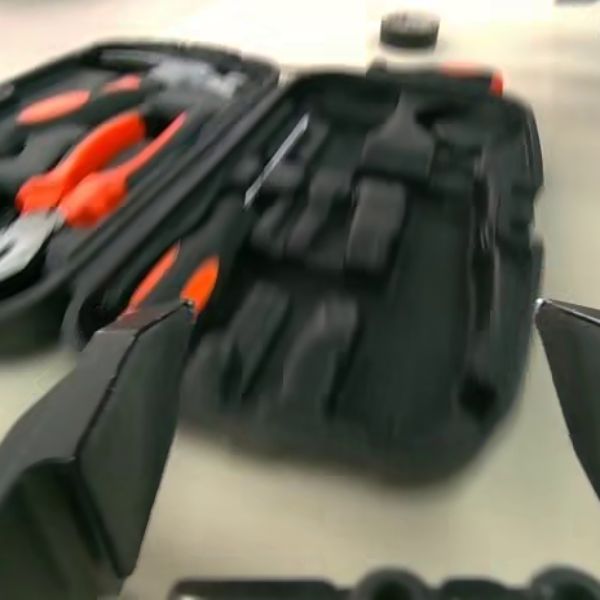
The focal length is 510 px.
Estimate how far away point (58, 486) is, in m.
0.06
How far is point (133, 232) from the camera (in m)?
0.19
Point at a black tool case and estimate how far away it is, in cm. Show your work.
Pixel: (360, 338)
Edges: (142, 210), (535, 296)
Apparent span = sqrt((535 - 142)^2 + (296 - 210)^2) = 402 px
Real span: about 15.0 cm
Depth = focal length * real span / apparent span = 510 * 15.0 / 402 = 19.0 cm
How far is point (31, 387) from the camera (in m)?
0.18
